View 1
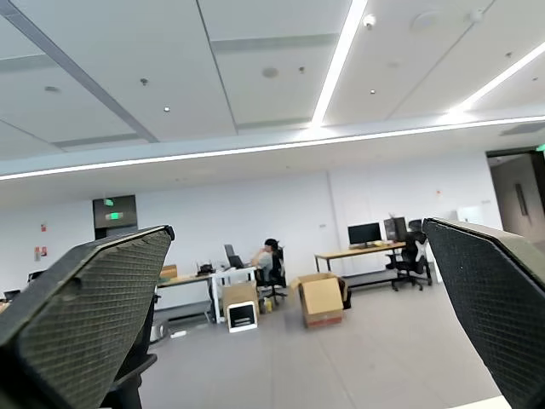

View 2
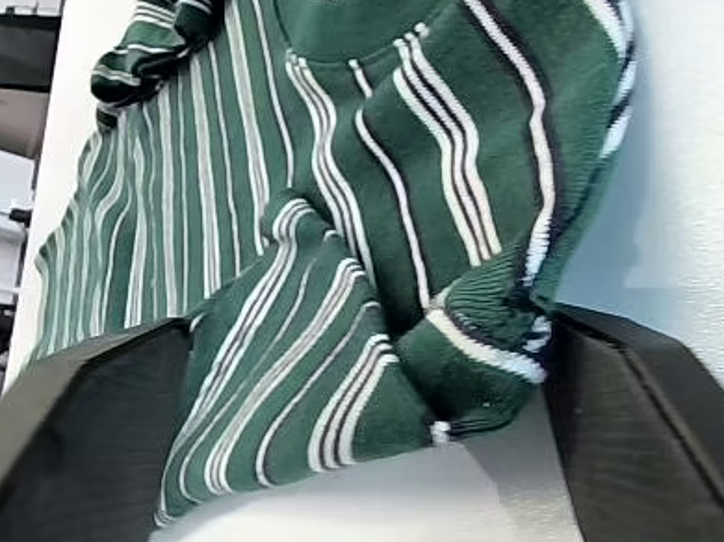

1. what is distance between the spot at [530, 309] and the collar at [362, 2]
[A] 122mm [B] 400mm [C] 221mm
[A]
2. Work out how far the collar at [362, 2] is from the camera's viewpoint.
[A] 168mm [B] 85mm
[A]
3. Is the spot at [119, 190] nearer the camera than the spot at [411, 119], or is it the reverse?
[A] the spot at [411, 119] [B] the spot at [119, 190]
[A]
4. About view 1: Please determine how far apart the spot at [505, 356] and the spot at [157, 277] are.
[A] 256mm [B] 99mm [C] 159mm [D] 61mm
[B]
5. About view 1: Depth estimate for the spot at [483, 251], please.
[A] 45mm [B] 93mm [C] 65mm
[C]
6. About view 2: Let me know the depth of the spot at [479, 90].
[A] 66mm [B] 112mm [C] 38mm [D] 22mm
[B]
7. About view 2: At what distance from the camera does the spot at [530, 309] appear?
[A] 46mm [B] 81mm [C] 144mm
[B]
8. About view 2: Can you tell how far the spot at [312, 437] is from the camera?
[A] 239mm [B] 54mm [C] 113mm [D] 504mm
[C]
